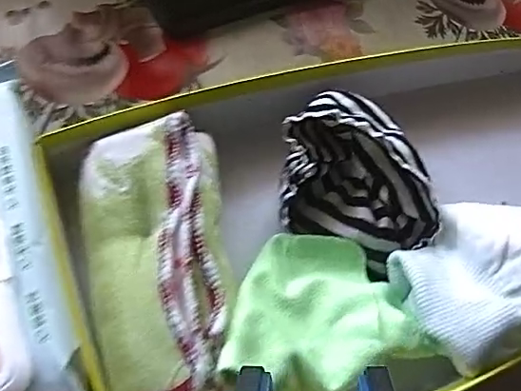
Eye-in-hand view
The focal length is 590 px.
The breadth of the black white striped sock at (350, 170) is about 65 millimeters.
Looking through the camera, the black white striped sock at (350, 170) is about 250 millimeters away.
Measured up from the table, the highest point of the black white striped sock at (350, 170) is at 50 millimeters.
